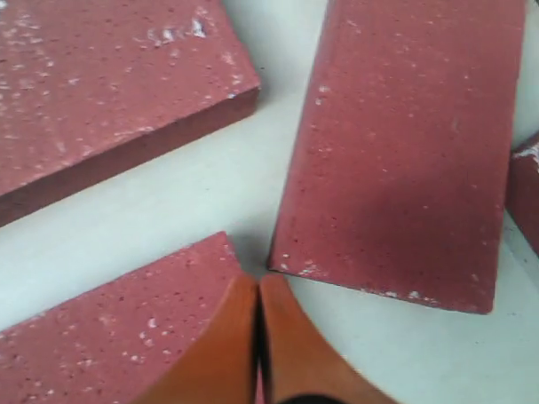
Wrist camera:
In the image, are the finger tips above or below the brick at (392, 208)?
Below.
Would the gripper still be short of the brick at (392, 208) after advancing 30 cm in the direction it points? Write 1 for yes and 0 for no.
0
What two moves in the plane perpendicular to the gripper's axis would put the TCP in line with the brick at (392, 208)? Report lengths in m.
0.075 m to the right / 0.021 m down.
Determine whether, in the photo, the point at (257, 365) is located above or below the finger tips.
Below.
